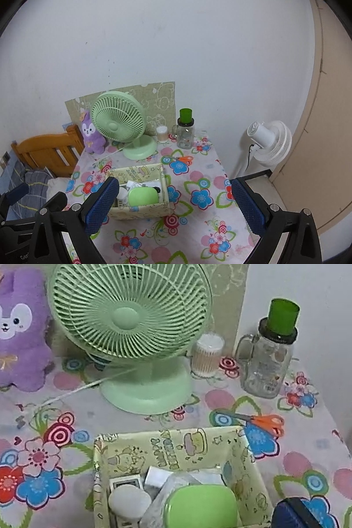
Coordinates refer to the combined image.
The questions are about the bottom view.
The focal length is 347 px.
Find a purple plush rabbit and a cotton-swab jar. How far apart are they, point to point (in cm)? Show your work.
Purple plush rabbit: pixel (16, 335), depth ≈ 58.0 cm
Cotton-swab jar: pixel (208, 354), depth ≈ 64.0 cm
Difference in the image plane ≈ 35.0 cm
Depth difference = 64.0 − 58.0 = 6.0 cm
Total distance = √(difference in the image plane² + depth difference²) = √(35.0² + 6.0²) = 35.5 cm
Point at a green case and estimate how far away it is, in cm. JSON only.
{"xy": [201, 509], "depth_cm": 37.9}
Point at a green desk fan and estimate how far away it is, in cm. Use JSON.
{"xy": [131, 318], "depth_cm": 42.6}
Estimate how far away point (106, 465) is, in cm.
43.9
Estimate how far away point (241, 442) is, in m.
0.433
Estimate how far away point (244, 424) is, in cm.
58.1
